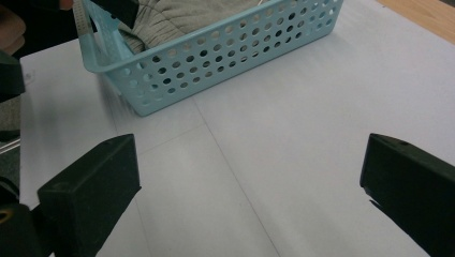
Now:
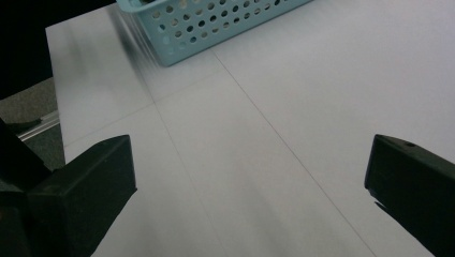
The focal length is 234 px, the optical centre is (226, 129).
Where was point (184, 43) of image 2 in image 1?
[160, 94]
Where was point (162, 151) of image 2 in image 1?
[128, 225]
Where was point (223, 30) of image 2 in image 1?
[206, 79]
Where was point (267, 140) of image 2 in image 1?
[244, 220]
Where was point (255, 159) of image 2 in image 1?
[229, 243]
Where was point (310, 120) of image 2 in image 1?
[293, 197]
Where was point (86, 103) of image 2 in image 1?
[52, 155]
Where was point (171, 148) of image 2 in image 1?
[138, 221]
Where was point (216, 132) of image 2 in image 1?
[189, 204]
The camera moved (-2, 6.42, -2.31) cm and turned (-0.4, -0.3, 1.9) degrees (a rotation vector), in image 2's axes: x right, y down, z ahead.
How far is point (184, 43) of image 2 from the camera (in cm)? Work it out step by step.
Match in image 1: (160, 94)
Lens distortion: small
Corrected for the turn = (160, 94) rotated by (0.4, 0.3, -1.9) degrees = (160, 95)
Shift in y = 95 - 43 = 52 px
Pixels from centre = 95 - 129 = -34 px
Depth = (focal length × move down - pixels from centre × move ahead) / shift = (234 × 6.42 - (-34) × (-2.31)) / 52 = (1502.28 - 78.54) / 52 = 1423.74 / 52 = 27.4 cm
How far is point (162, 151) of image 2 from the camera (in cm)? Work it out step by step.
Match in image 1: (128, 225)
Lens distortion: small
Corrected for the turn = (128, 225) rotated by (0.4, 0.3, -1.9) degrees = (133, 226)
Shift in y = 226 - 151 = 75 px
Pixels from centre = 226 - 129 = 97 px
Depth = (focal length × move down - pixels from centre × move ahead) / shift = (234 × 6.42 - 97 × (-2.31)) / 75 = (1502.28 - (-224.07)) / 75 = 1726.35 / 75 = 23.0 cm
